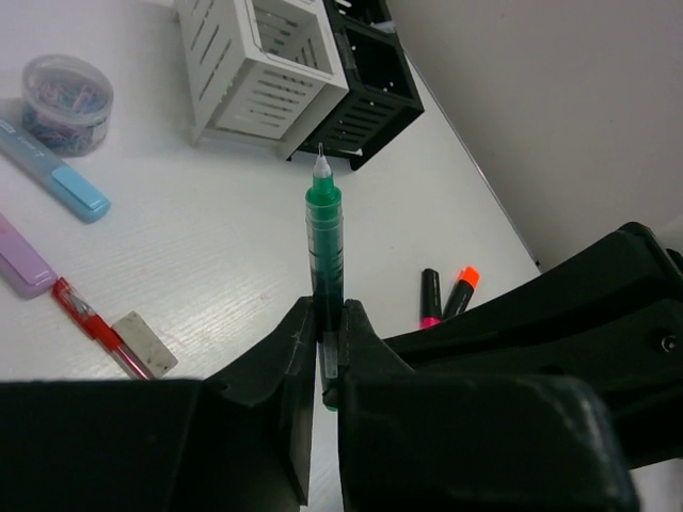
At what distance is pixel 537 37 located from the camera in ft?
2.268

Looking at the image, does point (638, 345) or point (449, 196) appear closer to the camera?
point (638, 345)

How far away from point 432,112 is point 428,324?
413 millimetres

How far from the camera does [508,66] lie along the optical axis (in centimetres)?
73.5

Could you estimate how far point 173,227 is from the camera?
374mm

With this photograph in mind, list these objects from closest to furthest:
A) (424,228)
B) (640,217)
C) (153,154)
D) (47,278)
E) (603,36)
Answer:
(47,278) → (153,154) → (424,228) → (603,36) → (640,217)

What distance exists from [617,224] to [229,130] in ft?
2.188

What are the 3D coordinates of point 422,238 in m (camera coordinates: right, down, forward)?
(0.108, -0.032, 0.581)

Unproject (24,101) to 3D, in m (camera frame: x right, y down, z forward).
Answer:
(-0.237, -0.118, 0.305)

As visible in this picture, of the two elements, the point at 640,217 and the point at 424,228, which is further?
the point at 640,217

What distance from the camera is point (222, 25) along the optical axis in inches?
14.20

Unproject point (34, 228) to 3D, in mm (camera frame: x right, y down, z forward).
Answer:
(-233, -24, 310)

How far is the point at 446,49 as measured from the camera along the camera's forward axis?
0.791 meters

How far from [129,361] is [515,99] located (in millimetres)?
742

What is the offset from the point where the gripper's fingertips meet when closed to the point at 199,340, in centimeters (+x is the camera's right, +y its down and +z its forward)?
(-11.7, 5.1, 20.1)

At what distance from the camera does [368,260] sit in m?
0.503

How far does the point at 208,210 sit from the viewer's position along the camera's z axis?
40.2 centimetres

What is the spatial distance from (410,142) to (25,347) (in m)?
0.550

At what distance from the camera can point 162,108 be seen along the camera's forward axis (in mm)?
415

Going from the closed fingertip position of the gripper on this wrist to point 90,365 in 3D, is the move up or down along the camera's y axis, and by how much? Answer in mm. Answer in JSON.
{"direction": "down", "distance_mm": 59}

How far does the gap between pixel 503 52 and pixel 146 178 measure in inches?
25.68

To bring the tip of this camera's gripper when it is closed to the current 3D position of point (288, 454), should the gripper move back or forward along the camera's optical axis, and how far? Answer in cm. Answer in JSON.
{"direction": "back", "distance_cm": 7.6}

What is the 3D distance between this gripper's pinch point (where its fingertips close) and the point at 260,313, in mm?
257

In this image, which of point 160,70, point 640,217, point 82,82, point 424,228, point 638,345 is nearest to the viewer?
point 638,345

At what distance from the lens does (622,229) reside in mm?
144

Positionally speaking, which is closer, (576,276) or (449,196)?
(576,276)

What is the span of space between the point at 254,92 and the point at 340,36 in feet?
0.383
